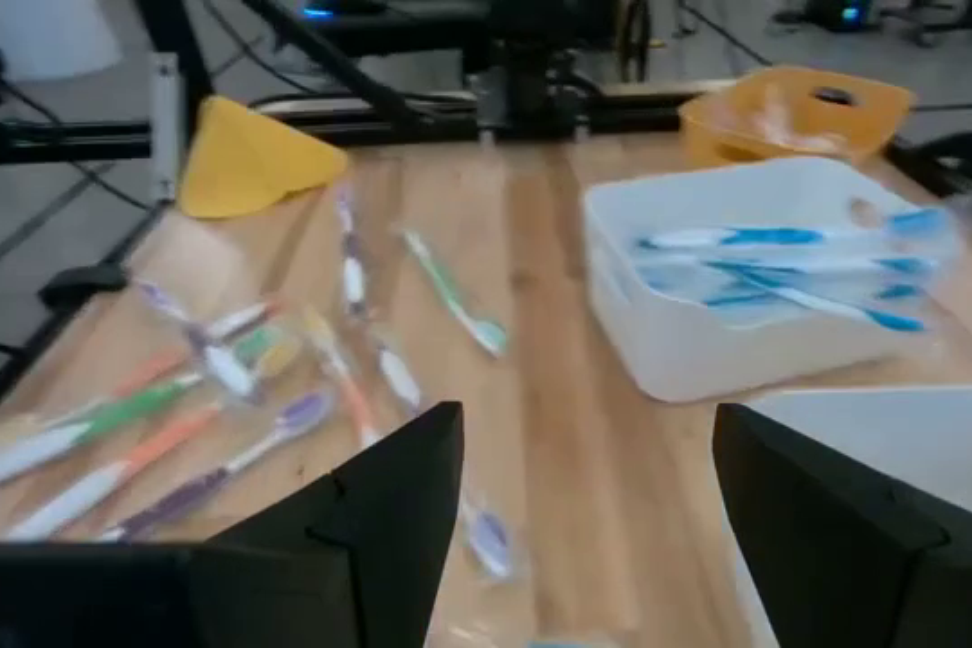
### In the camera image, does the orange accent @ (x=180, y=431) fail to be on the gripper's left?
no

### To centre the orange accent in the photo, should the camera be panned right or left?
left

